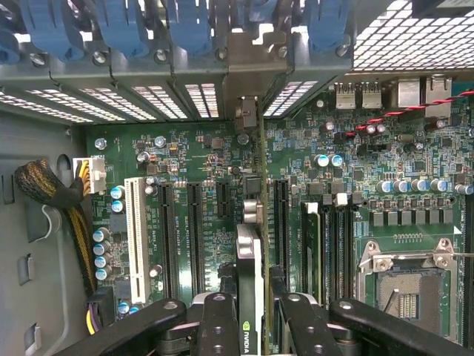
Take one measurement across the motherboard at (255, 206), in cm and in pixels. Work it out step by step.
Actual size ~ 27.4 cm
Edge pixels: (92, 196), (465, 221)
Apparent size = sqrt((465 - 92)**2 + (221 - 196)**2) = 374 px
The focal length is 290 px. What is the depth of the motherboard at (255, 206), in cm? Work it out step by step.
Depth = focal length * actual size / apparent size = 290 * 27.4 / 374 = 21.2 cm
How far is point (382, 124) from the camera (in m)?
0.20
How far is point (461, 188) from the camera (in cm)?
21.1
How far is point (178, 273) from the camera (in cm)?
21.0
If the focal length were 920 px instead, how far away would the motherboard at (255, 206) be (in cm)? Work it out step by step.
Depth = focal length * actual size / apparent size = 920 * 27.4 / 374 = 67.4 cm
